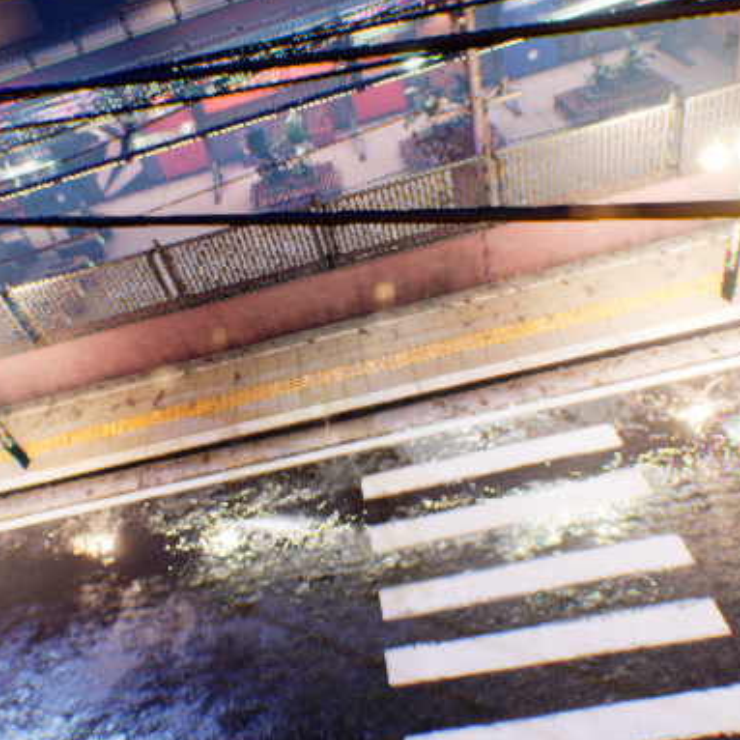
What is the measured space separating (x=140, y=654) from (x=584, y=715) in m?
4.66

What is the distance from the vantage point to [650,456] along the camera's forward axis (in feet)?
25.5

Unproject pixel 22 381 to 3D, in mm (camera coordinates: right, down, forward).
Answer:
(-6124, 198, 10156)

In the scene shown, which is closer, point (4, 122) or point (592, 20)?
point (592, 20)

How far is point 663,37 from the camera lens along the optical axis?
2884cm

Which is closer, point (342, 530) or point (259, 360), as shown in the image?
point (342, 530)

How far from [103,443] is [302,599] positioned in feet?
14.1

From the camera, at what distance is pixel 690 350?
8.79 metres

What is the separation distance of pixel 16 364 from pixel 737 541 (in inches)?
405

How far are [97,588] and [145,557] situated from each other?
70cm

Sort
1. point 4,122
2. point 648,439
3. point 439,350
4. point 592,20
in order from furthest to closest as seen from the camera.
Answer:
1. point 4,122
2. point 439,350
3. point 648,439
4. point 592,20

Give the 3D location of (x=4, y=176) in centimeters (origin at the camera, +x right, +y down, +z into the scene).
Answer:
(-1933, -1021, 2974)

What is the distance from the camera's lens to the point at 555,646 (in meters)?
6.48

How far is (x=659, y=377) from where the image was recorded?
8586 millimetres

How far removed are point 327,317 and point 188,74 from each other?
793 cm

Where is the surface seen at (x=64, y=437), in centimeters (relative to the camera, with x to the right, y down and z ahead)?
(-503, 110, 963)

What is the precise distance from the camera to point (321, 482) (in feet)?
27.4

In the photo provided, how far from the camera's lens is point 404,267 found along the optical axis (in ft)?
32.1

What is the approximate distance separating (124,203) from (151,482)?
26.4 metres

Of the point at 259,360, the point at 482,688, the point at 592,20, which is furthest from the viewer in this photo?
the point at 259,360

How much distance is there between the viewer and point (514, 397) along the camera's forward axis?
28.8 ft

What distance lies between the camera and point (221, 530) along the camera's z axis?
8.09m

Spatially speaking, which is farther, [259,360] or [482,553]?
[259,360]
